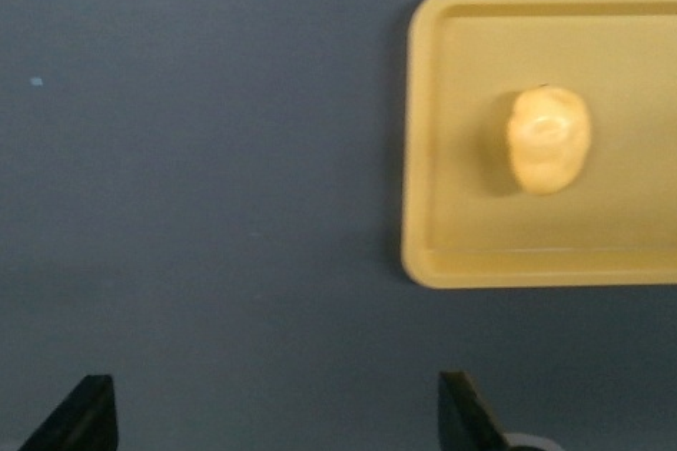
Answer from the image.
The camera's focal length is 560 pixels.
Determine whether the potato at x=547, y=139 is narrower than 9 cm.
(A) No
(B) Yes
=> (B) Yes
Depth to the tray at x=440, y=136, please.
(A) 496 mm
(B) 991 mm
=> (A) 496 mm
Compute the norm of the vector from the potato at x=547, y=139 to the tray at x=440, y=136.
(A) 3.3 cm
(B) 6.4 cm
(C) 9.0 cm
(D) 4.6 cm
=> (C) 9.0 cm
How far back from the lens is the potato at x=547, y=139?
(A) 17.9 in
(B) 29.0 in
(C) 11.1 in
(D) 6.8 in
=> (A) 17.9 in
